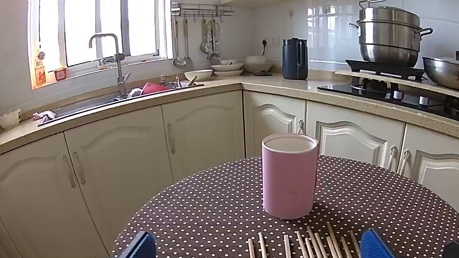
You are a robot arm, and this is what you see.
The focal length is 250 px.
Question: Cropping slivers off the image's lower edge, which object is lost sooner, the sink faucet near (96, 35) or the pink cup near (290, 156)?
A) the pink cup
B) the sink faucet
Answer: A)

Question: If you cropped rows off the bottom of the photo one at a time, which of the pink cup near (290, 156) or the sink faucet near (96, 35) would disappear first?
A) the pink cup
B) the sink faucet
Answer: A)

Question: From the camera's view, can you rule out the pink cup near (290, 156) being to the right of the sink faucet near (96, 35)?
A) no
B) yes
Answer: A)

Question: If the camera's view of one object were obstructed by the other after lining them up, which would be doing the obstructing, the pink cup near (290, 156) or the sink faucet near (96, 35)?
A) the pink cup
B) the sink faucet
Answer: A)

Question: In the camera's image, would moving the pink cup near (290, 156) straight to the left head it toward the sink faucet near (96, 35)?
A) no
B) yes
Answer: B)

